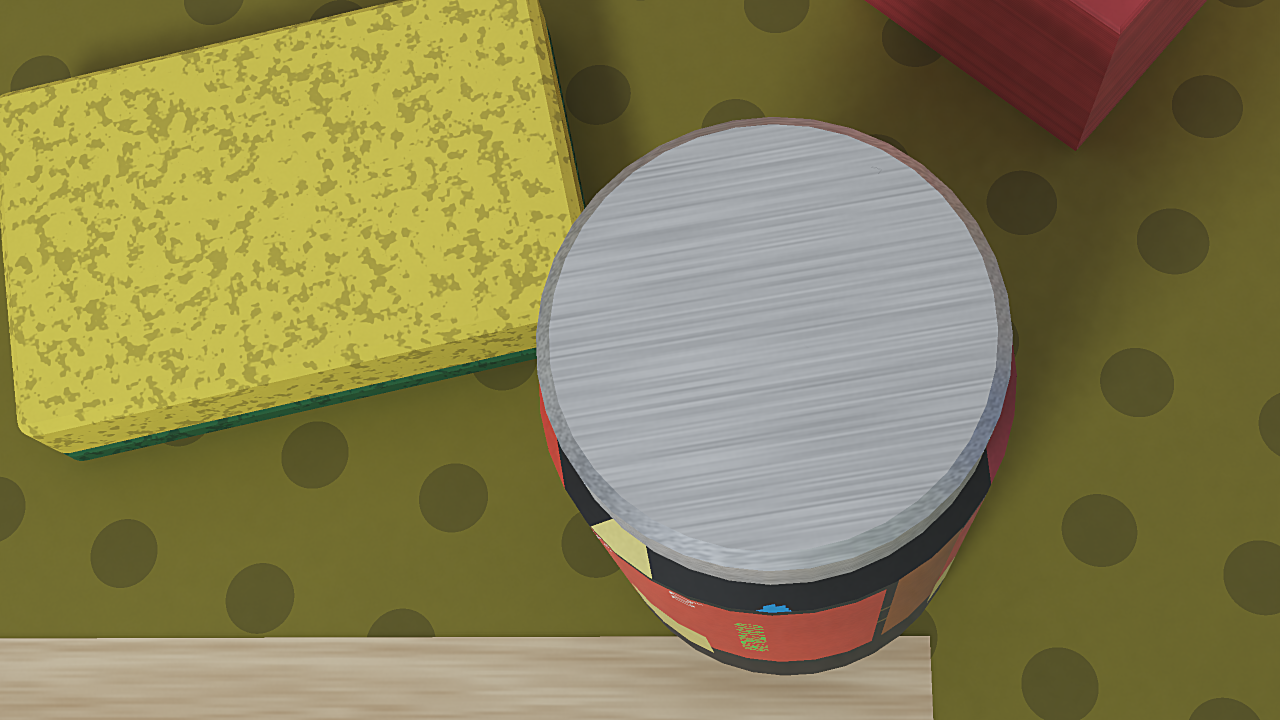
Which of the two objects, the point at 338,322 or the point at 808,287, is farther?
the point at 338,322

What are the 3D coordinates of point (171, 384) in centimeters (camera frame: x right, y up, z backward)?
(-8.9, -0.5, -30.3)

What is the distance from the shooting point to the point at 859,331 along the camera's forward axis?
19.9 cm

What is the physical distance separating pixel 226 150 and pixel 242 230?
18 millimetres

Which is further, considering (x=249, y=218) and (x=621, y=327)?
(x=249, y=218)

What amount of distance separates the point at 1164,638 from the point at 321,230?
0.18m

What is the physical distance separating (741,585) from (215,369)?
5.35 inches

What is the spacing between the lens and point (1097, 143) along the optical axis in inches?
12.73

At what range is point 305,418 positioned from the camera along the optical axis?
1.064 feet

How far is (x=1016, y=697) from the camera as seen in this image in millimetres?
294

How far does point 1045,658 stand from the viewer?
0.971 ft

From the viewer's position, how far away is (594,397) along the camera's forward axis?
0.658ft

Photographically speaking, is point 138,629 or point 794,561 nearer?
point 794,561

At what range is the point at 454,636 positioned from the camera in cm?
30.8

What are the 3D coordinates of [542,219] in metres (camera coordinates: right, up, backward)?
(-0.019, 0.027, -0.305)

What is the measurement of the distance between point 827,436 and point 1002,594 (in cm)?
11.8

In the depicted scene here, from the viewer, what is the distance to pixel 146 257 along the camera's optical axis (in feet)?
1.02
